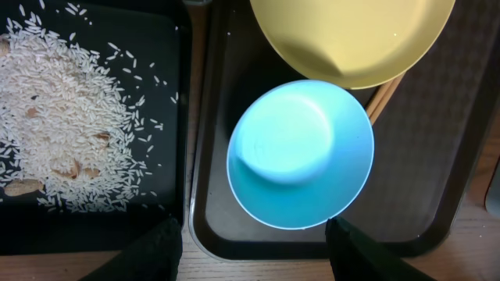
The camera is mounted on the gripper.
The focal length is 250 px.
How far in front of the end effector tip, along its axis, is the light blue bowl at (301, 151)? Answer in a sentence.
The fingertips would draw level with the light blue bowl after a forward move of 14.3 cm.
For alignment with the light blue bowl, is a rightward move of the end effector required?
Yep
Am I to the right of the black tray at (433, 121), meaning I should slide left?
Nope
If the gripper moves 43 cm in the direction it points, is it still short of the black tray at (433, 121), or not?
Nope
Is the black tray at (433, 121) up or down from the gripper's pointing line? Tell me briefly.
Go down.
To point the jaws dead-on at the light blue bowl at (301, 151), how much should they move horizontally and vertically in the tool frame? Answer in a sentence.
It's 4.7 cm right and 4.3 cm down in the gripper's frame.
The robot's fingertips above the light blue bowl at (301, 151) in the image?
Nope.
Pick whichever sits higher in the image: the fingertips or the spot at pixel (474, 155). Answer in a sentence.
The spot at pixel (474, 155) is higher in the image.
